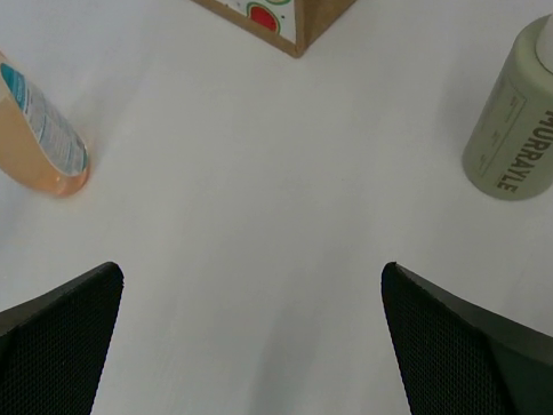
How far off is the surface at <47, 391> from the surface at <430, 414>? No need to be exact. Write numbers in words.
ninety-one millimetres
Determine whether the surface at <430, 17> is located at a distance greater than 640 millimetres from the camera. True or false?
false
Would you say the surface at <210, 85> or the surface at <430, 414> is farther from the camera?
the surface at <210, 85>
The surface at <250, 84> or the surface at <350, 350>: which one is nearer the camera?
the surface at <350, 350>
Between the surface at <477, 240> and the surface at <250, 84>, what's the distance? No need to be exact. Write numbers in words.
two hundred fifty-one millimetres
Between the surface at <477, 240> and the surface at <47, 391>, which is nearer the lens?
the surface at <47, 391>
